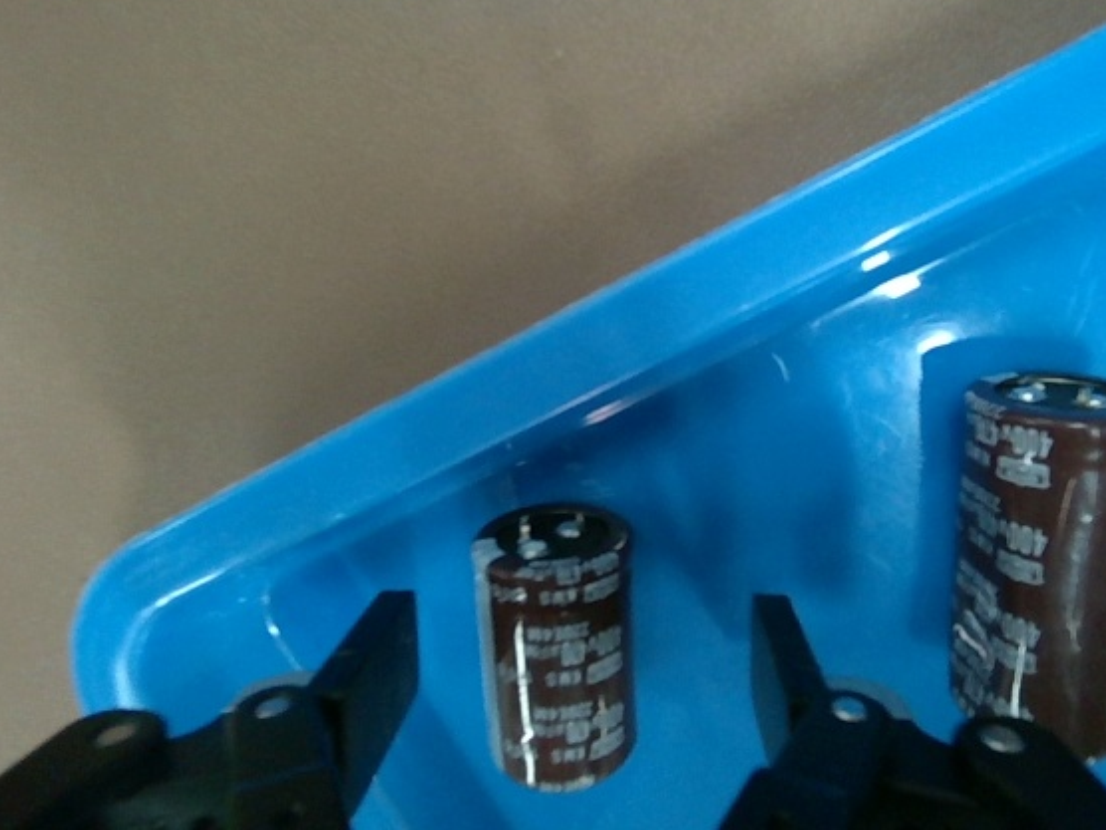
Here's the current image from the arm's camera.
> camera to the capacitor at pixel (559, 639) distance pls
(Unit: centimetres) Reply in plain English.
In camera coordinates, the capacitor at pixel (559, 639) has a depth of 13.5 cm.
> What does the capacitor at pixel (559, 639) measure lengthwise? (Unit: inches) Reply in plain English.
In real life, the capacitor at pixel (559, 639) is about 2.1 in long.
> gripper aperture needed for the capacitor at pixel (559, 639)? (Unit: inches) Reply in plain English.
A grasp on the capacitor at pixel (559, 639) requires a jaw opening of about 1.1 in.
